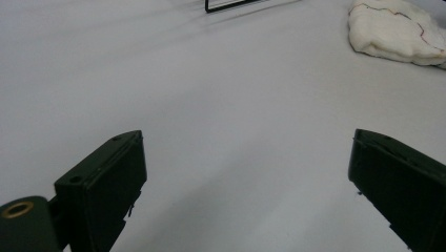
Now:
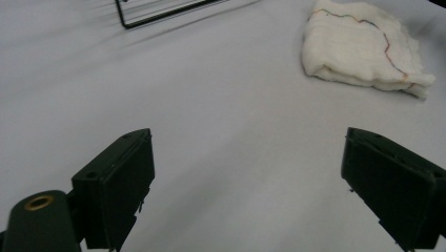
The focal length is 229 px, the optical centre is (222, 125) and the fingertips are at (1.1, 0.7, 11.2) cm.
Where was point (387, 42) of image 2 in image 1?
[421, 29]
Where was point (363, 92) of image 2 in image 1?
[404, 66]
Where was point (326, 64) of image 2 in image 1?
[373, 41]
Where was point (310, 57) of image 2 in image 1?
[359, 37]
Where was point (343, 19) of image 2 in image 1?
[381, 11]
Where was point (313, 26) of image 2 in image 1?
[358, 15]
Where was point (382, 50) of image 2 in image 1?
[418, 35]
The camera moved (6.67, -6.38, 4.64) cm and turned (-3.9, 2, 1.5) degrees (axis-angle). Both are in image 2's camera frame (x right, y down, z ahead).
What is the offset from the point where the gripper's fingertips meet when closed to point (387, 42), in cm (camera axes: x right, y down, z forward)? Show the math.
In image 1: (421, 29)
Lens distortion: small
Without the rotation = (421, 29) rotated by (3.9, -2, -1.5) degrees = (411, 8)
Parallax in y = 8 - 42 = -34 px
Pixels from centre = 8 - 125 = -117 px
Depth = (focal length · move down - pixels from centre · move ahead) / parallax = (229 · (-6.38) - (-117) · 4.64) / (-34) = (-1461.02 - (-542.88)) / (-34) = -918.14 / (-34) = 27.0 cm
Right of the camera ≈ 19.8 cm
Down from the camera ≈ -10.0 cm
Offset = (right, down, depth) - fingertips = (19.8, -10.0, 27.0) - (1.1, 0.7, 11.2) = (18.7, -10.7, 15.8) cm
Between the fingers? no
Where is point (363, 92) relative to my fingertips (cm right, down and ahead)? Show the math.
In image 1: (404, 66)
Lens distortion: small
Without the rotation = (404, 66) rotated by (3.9, -2, -1.5) degrees = (393, 46)
Parallax in y = 46 - 92 = -46 px
Pixels from centre = 46 - 125 = -79 px
Depth = (focal length · move down - pixels from centre · move ahead) / parallax = (229 · (-6.38) - (-79) · 4.64) / (-46) = (-1461.02 - (-366.56)) / (-46) = -1094.46 / (-46) = 23.8 cm
Right of the camera ≈ 14.9 cm
Down from the camera ≈ -3.4 cm
Offset = (right, down, depth) - fingertips = (14.9, -3.4, 23.8) - (1.1, 0.7, 11.2) = (13.8, -4.1, 12.6) cm
Between the fingers? no
